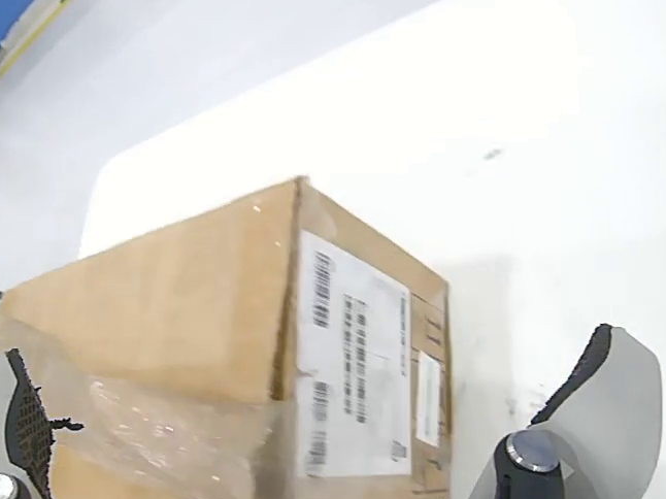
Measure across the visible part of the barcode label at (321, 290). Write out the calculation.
Physical size ≈ 3.2 cm
Edge pixels: (321, 327), (323, 253)
Apparent size = sqrt((323 - 321)^2 + (327 - 253)^2) = 74 px
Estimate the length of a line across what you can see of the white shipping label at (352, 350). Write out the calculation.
Physical size ≈ 9.8 cm
Edge pixels: (352, 255), (354, 476)
Apparent size = sqrt((354 - 352)^2 + (476 - 255)^2) = 221 px
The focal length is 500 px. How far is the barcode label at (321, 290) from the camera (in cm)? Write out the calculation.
Distance = focal length * physical size / apparent size = 500 * 3.2 / 74 = 21.6 cm
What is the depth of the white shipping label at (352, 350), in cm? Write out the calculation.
Distance = focal length * physical size / apparent size = 500 * 9.8 / 221 = 22.2 cm
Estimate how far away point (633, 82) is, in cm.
27.3
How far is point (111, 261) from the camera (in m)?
0.296
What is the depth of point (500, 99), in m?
0.329
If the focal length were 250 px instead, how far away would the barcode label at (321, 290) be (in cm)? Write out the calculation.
Distance = focal length * physical size / apparent size = 250 * 3.2 / 74 = 10.8 cm
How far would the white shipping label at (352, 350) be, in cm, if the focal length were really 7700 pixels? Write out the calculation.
Distance = focal length * physical size / apparent size = 7700 * 9.8 / 221 = 341.4 cm
